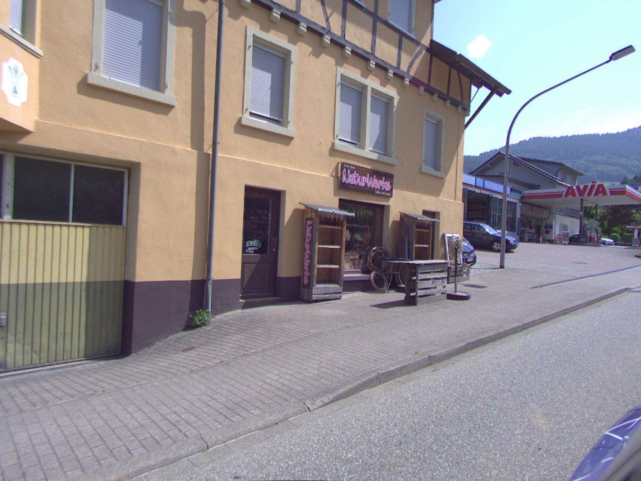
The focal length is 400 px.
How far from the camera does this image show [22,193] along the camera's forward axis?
5.18m

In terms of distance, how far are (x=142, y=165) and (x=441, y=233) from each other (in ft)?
29.3

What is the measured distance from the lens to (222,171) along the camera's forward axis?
699cm

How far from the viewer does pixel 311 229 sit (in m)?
8.12

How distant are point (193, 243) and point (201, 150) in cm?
154

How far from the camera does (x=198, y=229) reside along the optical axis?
671 centimetres

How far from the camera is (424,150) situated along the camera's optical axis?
11.4 m

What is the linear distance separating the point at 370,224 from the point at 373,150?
1970mm

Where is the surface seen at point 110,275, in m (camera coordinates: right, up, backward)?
(-3.26, -0.53, -6.01)

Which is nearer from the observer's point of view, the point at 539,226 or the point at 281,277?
the point at 281,277

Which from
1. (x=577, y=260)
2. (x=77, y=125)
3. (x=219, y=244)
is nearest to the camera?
(x=77, y=125)

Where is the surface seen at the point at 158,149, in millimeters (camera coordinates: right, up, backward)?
(-2566, 1391, -6155)

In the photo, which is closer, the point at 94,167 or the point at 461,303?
the point at 94,167

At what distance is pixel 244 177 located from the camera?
7.30 meters

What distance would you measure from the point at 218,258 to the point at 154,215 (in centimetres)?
135

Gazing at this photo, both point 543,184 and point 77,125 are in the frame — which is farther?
point 543,184

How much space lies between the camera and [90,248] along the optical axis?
19.0 feet

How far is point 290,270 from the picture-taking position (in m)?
8.16

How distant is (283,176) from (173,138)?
2.32 metres

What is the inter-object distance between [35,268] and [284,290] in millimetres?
4253

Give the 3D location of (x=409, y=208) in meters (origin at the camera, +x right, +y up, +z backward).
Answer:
(2.42, 0.84, -10.98)

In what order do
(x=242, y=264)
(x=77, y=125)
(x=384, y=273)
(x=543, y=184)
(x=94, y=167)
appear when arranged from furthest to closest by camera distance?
(x=543, y=184) → (x=384, y=273) → (x=242, y=264) → (x=94, y=167) → (x=77, y=125)

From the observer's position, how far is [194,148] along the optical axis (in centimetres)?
662
